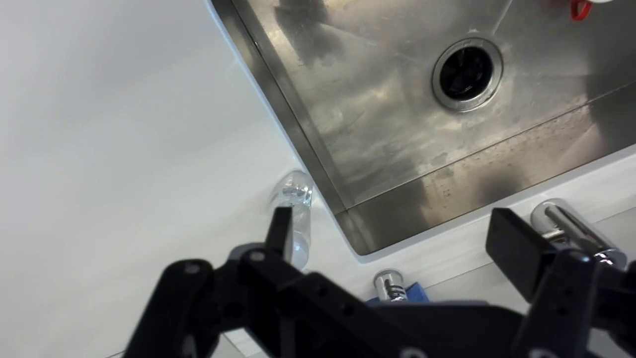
Input: For this image, determine the depth of the bottle at 294,191.
Output: 479 mm
Input: How much distance separates the camera from the point at 269,254?
Output: 117 mm
Input: Which one's nearer, the point at 208,275 or the point at 56,21?
Output: The point at 208,275
Input: What's nearer the camera in this picture, the point at 195,158 or the point at 509,143?
Output: The point at 195,158
Input: If I'm looking through this camera, how far away is the point at 227,162?
Output: 465 mm
Input: Please report the distance between the lens and the point at 263,123.
Output: 444 mm
